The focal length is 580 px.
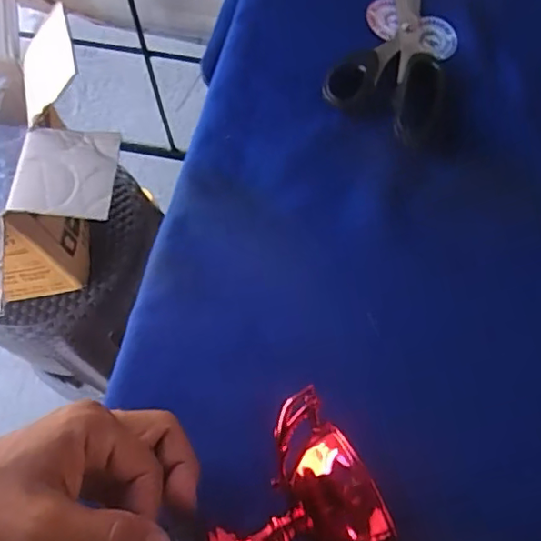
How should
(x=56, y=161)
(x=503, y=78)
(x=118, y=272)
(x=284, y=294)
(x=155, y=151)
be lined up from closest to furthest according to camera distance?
1. (x=284, y=294)
2. (x=503, y=78)
3. (x=56, y=161)
4. (x=118, y=272)
5. (x=155, y=151)

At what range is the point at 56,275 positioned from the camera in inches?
29.57

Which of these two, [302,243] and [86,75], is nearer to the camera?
[302,243]

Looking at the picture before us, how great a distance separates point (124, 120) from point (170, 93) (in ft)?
0.474

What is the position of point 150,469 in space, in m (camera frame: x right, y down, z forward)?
(-0.056, 0.094, 0.276)

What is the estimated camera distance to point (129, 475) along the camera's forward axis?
10.74 inches

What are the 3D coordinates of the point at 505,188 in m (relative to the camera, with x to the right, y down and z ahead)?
(0.172, -0.060, 0.412)

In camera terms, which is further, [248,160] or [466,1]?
[466,1]

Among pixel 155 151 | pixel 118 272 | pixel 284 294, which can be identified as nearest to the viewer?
pixel 284 294

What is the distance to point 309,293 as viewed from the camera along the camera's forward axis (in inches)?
15.84

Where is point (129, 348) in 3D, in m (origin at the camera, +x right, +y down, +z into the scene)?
(-0.093, 0.052, 0.388)

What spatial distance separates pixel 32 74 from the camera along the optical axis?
69.5 centimetres

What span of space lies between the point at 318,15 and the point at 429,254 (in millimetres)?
222

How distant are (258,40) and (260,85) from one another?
42mm

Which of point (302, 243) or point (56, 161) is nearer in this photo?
point (302, 243)

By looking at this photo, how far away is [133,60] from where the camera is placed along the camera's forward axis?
1548 millimetres

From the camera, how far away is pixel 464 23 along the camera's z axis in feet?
1.586

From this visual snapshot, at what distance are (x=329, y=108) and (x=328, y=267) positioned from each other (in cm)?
12.9

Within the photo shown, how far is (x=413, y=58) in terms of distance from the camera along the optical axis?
458 mm

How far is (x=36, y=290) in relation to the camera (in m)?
0.778

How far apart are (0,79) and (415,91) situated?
1.637 feet

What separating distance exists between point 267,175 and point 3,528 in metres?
0.281

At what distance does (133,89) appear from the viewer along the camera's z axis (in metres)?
1.570
